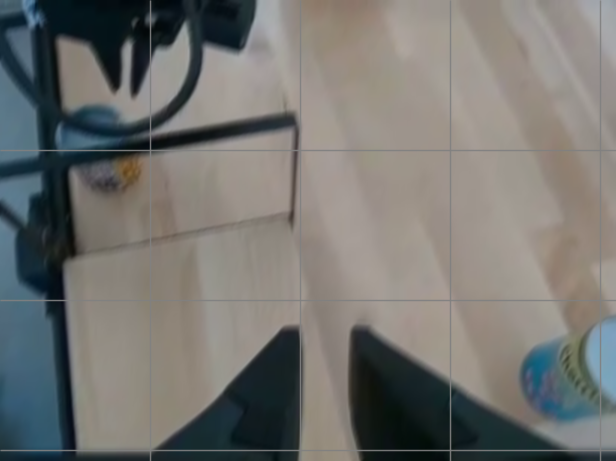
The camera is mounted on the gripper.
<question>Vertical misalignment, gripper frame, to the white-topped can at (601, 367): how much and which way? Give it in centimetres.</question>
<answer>down: 12.7 cm</answer>
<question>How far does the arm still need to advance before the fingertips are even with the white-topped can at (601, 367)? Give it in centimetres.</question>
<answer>19.1 cm</answer>
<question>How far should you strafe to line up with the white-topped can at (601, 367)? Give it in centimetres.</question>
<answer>right: 20.6 cm</answer>
